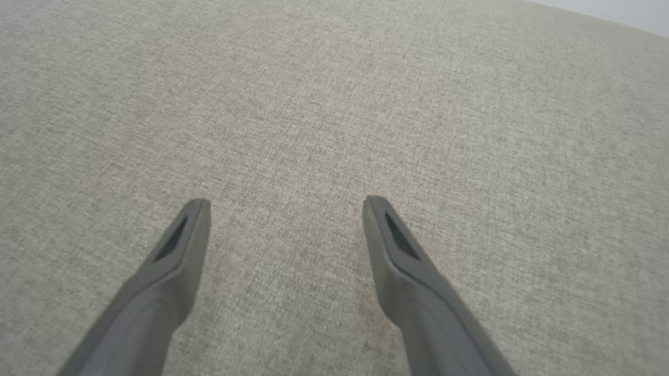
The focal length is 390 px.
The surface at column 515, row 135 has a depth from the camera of 17 centimeters.
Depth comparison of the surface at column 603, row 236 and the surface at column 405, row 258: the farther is the surface at column 603, row 236.
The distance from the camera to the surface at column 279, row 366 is 10 centimeters.
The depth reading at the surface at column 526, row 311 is 12 centimeters.
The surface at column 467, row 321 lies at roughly 7 centimeters from the camera.
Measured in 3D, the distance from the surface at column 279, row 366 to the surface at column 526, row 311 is 8 centimeters.
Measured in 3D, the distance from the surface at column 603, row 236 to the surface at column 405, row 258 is 9 centimeters.
